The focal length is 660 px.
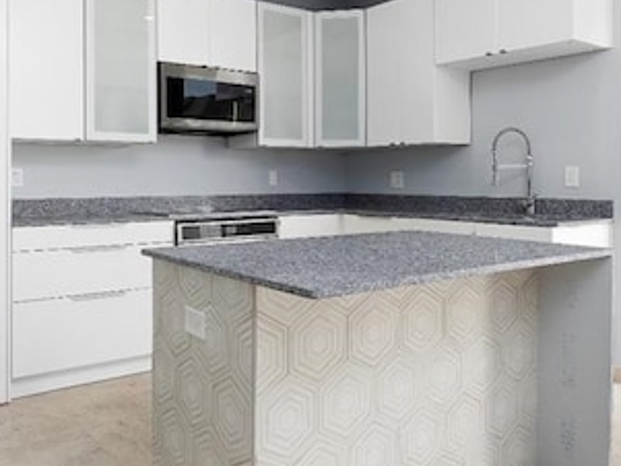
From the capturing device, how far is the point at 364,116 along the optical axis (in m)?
4.75

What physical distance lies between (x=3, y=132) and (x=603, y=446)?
293 cm

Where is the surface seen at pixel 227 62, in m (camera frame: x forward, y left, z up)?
(4.26, 0.55, 1.13)

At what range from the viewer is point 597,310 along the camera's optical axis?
2.32 m

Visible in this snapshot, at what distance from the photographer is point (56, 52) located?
11.3 feet

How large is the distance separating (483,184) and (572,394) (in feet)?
7.29

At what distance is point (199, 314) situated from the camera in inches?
75.8

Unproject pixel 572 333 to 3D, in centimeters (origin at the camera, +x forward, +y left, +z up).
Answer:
(239, -91, -34)

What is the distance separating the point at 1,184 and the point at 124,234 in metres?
0.70

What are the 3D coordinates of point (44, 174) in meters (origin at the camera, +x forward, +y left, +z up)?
(3.82, 1.59, 0.35)

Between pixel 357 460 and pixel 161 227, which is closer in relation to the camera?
pixel 357 460

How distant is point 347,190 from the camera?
5.51m

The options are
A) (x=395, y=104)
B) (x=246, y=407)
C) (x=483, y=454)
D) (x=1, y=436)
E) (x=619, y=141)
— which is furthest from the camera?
(x=395, y=104)

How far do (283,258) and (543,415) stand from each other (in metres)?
1.23

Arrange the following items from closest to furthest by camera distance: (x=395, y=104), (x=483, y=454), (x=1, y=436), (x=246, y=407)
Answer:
1. (x=246, y=407)
2. (x=483, y=454)
3. (x=1, y=436)
4. (x=395, y=104)

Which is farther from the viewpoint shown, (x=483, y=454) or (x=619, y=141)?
(x=619, y=141)

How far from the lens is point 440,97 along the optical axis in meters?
4.30

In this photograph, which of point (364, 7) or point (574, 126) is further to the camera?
point (364, 7)

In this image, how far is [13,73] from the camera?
10.9 feet

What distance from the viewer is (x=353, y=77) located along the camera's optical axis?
187 inches

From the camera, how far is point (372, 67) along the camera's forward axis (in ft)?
15.3

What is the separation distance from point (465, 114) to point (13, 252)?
9.65ft

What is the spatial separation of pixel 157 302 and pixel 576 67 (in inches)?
115
